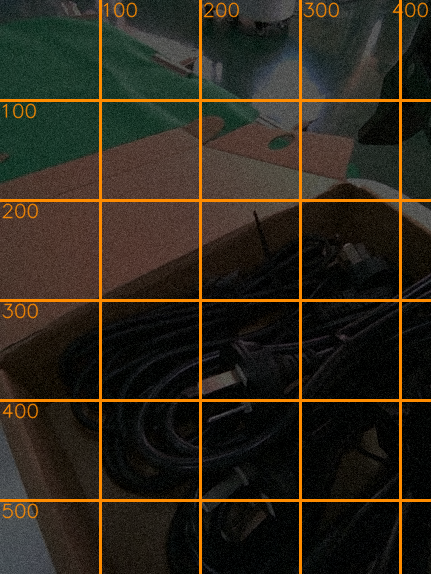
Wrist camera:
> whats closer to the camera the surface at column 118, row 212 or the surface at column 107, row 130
The surface at column 118, row 212.
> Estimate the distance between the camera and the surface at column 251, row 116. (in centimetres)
About 42.8cm.
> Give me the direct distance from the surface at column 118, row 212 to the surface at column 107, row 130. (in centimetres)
About 18.1cm.
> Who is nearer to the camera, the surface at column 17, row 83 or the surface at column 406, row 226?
The surface at column 406, row 226.
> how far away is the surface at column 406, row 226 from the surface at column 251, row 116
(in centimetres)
About 27.3cm.
